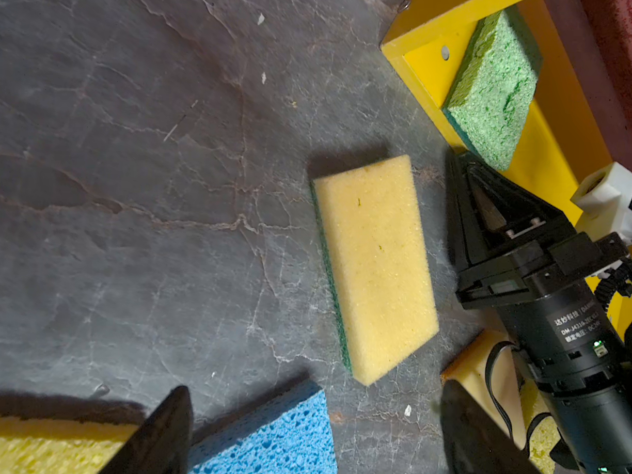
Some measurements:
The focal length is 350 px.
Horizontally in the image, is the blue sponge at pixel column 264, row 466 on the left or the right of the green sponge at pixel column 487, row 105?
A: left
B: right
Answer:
A: left
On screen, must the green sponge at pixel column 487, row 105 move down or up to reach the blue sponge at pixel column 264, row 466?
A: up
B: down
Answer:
B: down
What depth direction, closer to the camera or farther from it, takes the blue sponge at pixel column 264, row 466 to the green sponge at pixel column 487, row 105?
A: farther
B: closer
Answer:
A: farther
